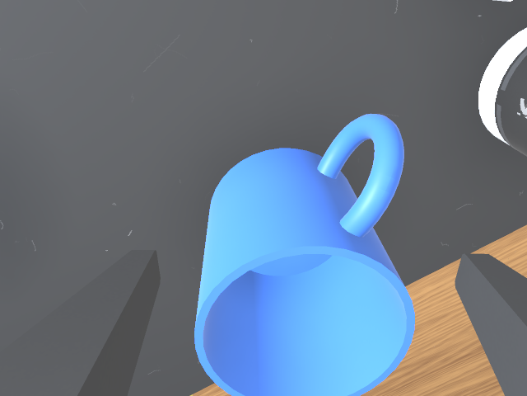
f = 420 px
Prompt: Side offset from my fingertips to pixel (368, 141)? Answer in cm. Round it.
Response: right: 4 cm

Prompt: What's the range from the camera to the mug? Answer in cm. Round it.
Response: 23 cm

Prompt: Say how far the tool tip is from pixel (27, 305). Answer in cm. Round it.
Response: 20 cm

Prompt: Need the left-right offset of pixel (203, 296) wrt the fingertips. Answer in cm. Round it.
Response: left: 3 cm

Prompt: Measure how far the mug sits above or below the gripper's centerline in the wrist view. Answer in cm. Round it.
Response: down: 8 cm

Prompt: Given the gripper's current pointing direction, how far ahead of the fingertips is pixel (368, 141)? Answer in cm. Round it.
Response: 11 cm

